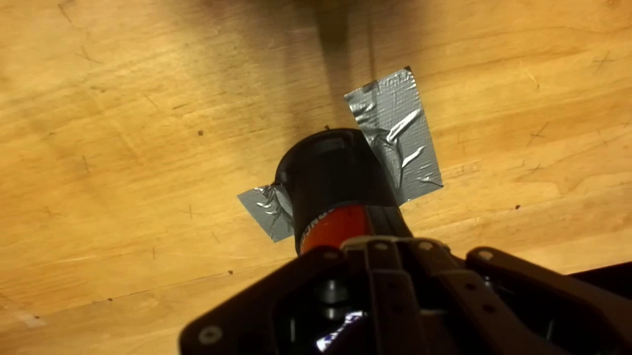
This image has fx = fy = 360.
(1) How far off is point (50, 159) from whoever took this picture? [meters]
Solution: 0.268
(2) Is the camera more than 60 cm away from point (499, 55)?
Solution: No
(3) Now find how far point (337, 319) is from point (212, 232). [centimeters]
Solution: 23.9
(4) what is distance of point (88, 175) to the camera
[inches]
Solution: 11.0
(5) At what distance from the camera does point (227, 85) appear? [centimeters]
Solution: 24.3
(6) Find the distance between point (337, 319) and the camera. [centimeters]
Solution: 12.1
